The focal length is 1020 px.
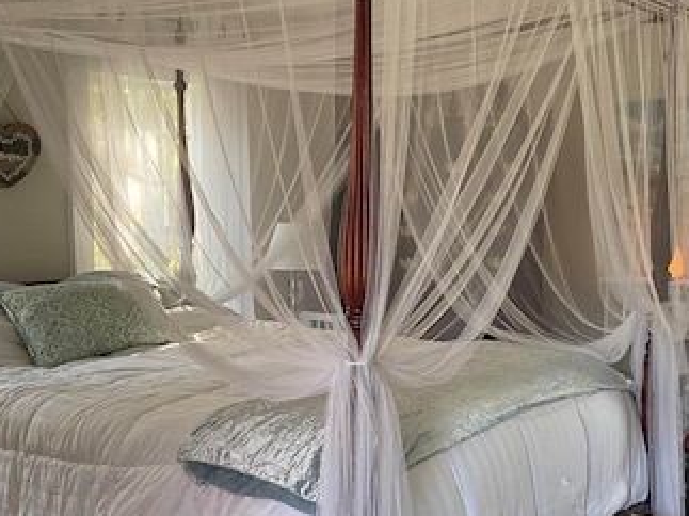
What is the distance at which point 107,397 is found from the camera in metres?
2.98

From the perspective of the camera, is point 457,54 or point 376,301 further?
point 457,54

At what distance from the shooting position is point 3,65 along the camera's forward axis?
335 centimetres

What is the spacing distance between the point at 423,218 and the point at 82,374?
1439 mm

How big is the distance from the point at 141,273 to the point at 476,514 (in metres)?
1.04

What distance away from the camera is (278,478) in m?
2.37

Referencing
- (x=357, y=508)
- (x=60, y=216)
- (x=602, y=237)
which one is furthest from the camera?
(x=60, y=216)

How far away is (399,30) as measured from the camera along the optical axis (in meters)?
2.29

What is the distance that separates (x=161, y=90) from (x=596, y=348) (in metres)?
1.74

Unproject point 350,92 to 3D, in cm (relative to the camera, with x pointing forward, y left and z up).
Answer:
(232, -2, 37)

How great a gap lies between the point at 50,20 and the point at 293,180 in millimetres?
981

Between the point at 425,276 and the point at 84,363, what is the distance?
1594 mm

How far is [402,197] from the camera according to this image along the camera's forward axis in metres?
2.29

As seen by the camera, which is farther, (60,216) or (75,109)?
(60,216)

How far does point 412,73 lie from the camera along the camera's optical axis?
94.1 inches

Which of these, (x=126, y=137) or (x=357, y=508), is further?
(x=126, y=137)

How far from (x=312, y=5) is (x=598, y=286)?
1.50 meters

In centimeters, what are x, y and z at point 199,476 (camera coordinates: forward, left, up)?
(252, 36, -54)

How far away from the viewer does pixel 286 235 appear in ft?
7.88

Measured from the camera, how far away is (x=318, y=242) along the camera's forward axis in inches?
92.1

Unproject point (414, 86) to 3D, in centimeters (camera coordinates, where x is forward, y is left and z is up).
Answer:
(244, -17, 40)

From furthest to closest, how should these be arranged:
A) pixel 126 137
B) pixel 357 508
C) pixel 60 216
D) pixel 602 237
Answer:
pixel 60 216 → pixel 602 237 → pixel 126 137 → pixel 357 508

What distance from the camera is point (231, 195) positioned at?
2468 millimetres
